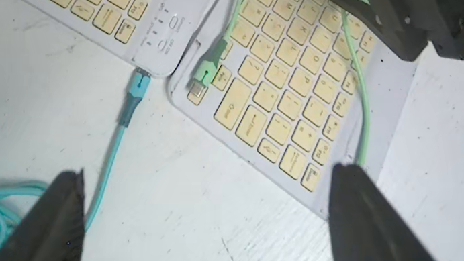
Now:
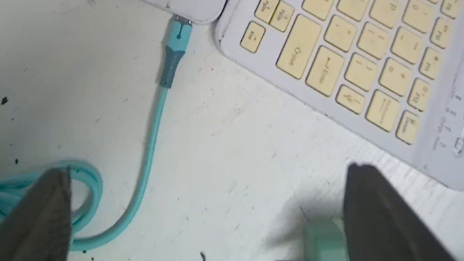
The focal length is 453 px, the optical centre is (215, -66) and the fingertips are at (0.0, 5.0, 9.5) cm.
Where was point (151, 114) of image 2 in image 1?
[109, 148]
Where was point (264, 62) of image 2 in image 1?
[204, 114]
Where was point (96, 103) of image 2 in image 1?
[63, 134]
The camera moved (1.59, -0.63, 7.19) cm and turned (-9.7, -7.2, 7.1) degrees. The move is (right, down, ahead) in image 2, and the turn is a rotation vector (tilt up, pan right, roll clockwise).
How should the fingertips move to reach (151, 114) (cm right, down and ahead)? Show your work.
Match in image 1: (109, 148)
Lens distortion: small, but non-square pixels can throw off triangulation
Depth by eye ≈ 23.0 cm
Right of the camera ≈ -3.2 cm
Down from the camera ≈ 8.6 cm
From the fingertips = (right, down, depth) - fingertips = (-3.2, 8.6, 23.0) - (0.0, 5.0, 9.5) = (-3.2, 3.6, 13.5) cm
Between the fingers? no
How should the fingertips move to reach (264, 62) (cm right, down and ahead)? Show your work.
Match in image 1: (204, 114)
Lens distortion: small, but non-square pixels can throw off triangulation
Depth by eye ≈ 23.7 cm
Right of the camera ≈ 2.6 cm
Down from the camera ≈ 6.3 cm
From the fingertips = (right, down, depth) - fingertips = (2.6, 6.3, 23.7) - (0.0, 5.0, 9.5) = (2.6, 1.3, 14.2) cm
Between the fingers? no
